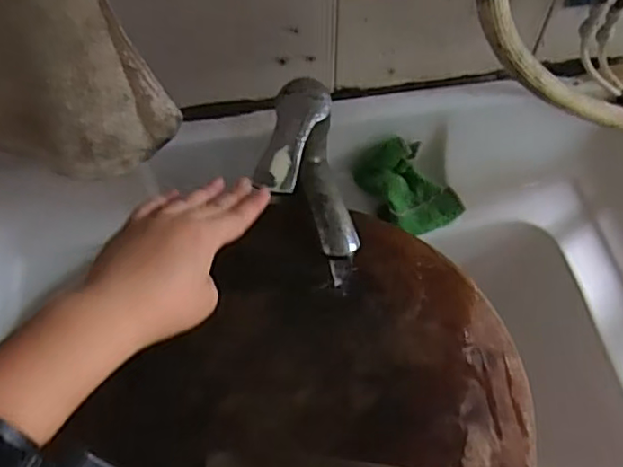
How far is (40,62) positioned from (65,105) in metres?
0.038

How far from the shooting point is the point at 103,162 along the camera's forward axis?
0.511 meters

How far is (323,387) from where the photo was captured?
489 millimetres

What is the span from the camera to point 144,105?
517mm

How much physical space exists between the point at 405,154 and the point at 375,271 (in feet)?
0.452

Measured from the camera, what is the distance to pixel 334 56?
58.3 cm

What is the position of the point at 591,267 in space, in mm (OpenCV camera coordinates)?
(277, 33, 612)

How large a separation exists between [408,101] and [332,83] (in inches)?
3.28

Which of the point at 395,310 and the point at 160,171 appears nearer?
the point at 395,310

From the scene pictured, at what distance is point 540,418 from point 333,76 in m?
0.382

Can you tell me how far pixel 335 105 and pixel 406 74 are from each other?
0.077 meters

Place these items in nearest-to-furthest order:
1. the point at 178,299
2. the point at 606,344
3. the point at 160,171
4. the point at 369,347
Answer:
the point at 178,299 → the point at 369,347 → the point at 606,344 → the point at 160,171

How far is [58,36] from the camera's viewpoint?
0.402 meters

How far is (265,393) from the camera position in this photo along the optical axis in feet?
1.607

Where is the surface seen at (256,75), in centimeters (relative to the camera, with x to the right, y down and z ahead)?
(-5.1, -14.8, 57.9)

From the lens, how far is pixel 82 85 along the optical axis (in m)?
0.439

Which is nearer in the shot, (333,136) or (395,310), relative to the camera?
(395,310)

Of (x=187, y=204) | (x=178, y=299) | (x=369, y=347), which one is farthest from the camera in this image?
(x=369, y=347)

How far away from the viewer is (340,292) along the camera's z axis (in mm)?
542

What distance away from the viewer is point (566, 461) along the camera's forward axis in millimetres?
562

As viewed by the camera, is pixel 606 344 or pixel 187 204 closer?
pixel 187 204

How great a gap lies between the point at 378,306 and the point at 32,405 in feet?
0.989

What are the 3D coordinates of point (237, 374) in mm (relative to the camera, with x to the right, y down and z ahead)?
(-60, 115, 500)
